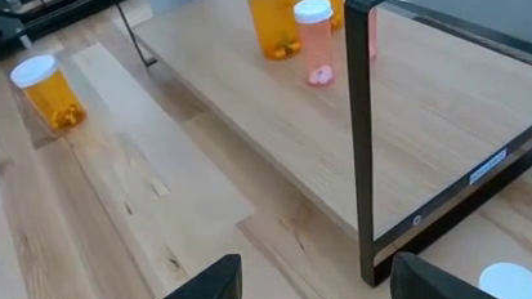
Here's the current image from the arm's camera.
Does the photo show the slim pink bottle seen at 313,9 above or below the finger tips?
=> above
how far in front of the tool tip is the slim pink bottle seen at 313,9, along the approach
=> ~23.2 cm
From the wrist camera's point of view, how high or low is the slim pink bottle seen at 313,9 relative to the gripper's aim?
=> up: 7.8 cm
